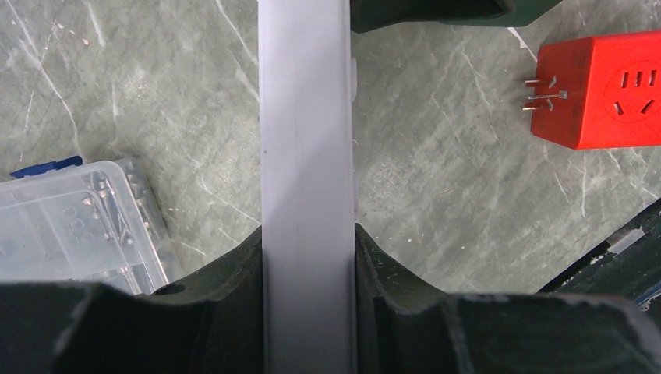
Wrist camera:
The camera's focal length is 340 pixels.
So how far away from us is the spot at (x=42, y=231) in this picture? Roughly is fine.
Approx. 21 centimetres.

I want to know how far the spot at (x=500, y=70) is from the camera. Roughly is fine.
Approx. 23 centimetres.

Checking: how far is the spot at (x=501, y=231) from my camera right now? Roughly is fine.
Approx. 27 centimetres.

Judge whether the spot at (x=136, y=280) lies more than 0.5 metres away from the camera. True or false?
False.

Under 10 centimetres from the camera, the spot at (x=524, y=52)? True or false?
False.

